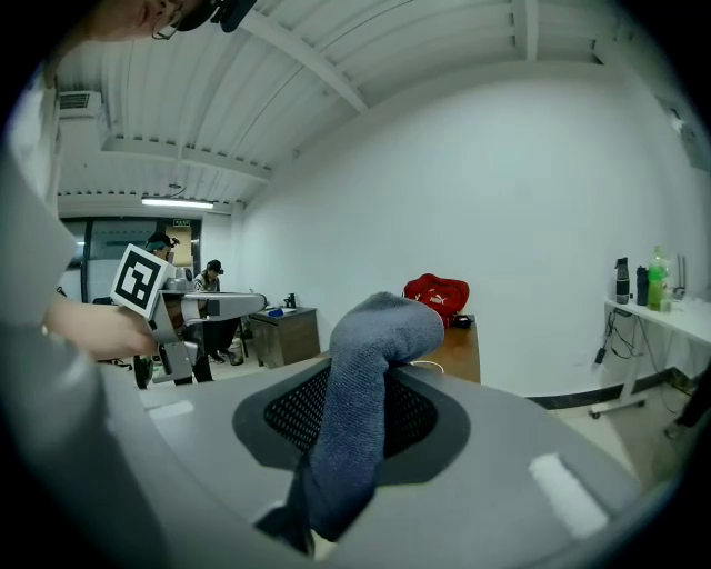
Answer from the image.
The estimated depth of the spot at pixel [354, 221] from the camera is 4.8 ft.
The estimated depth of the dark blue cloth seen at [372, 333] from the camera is 0.3 ft.
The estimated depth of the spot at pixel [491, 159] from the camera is 2.6 ft.
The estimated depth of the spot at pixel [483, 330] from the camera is 3.0 ft.
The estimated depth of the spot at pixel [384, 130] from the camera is 3.9 ft.
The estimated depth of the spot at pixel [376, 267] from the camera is 4.5 ft.
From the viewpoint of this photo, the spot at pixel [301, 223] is 6.2 ft away.
